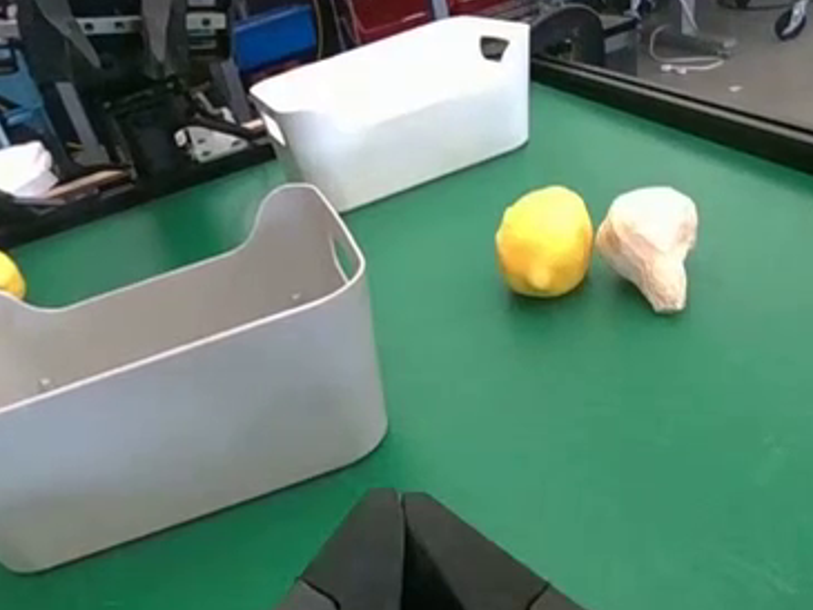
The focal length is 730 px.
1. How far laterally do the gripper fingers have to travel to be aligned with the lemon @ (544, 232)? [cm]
8.9 to the right
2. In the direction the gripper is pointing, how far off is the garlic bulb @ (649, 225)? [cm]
24.5
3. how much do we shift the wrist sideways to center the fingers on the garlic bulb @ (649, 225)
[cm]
13.4 to the right
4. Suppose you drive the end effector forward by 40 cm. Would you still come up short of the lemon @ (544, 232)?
no
